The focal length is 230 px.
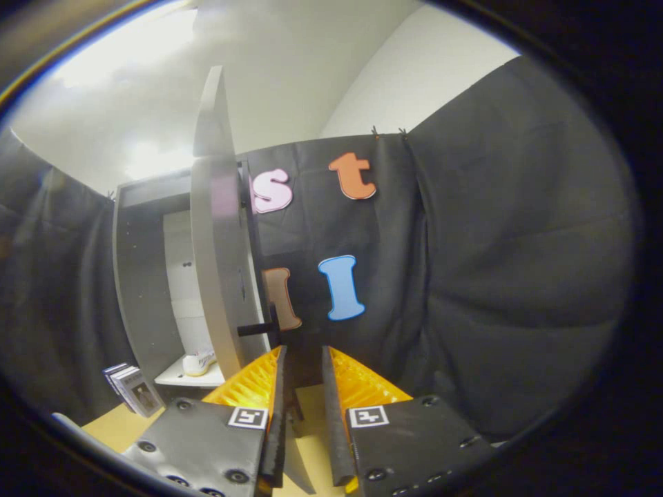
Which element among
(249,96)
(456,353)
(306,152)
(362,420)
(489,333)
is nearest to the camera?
(362,420)

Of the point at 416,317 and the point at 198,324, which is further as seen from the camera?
the point at 416,317

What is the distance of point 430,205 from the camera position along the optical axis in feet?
2.85

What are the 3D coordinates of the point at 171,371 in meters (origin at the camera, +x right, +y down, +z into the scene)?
(-0.438, 0.394, 0.423)

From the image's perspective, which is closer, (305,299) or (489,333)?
(489,333)

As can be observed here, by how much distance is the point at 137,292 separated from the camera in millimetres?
418

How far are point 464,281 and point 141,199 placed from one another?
3.456ft

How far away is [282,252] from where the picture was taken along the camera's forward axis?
0.95 metres

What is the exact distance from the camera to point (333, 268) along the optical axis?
923 mm

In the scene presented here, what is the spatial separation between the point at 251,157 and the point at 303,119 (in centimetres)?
132.5

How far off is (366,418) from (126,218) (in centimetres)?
67.1

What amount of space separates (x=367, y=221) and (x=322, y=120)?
5.745ft

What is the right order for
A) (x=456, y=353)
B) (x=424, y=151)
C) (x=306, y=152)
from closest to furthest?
1. (x=456, y=353)
2. (x=424, y=151)
3. (x=306, y=152)

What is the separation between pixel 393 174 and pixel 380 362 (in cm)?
96.5

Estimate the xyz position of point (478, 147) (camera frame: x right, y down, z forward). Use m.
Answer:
(0.512, -0.398, 0.577)

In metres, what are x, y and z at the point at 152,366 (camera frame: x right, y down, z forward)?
(-0.454, 0.349, 0.365)

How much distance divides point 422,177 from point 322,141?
0.51 m

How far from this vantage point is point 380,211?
3.069ft

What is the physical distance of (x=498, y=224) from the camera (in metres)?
0.56

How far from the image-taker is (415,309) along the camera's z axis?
892mm

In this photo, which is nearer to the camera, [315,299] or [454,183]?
[454,183]

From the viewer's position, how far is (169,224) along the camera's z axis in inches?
26.88

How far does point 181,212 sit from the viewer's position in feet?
2.31
